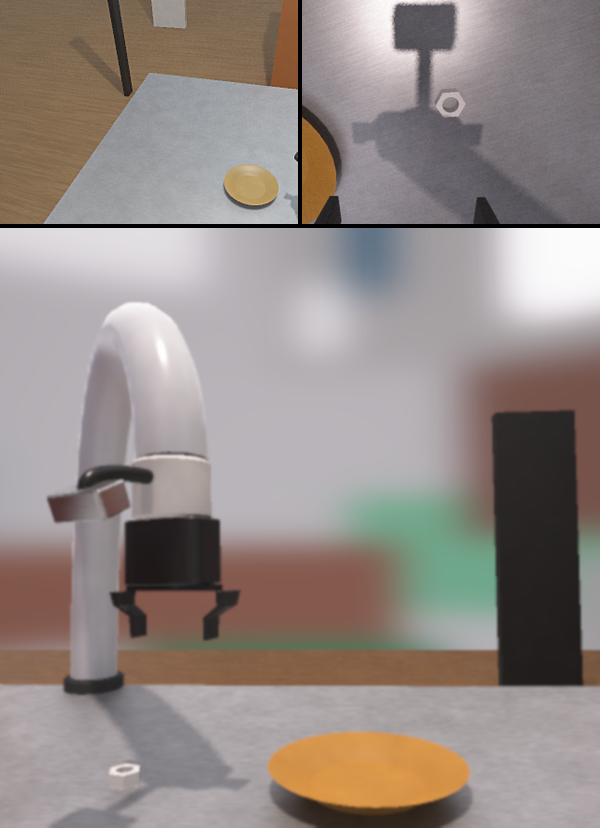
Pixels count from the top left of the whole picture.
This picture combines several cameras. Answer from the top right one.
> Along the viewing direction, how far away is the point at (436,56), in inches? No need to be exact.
That's 9 inches.
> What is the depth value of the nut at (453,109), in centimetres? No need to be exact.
Maybe 25 centimetres.
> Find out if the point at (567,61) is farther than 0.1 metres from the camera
Yes
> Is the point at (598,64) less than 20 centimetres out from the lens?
No
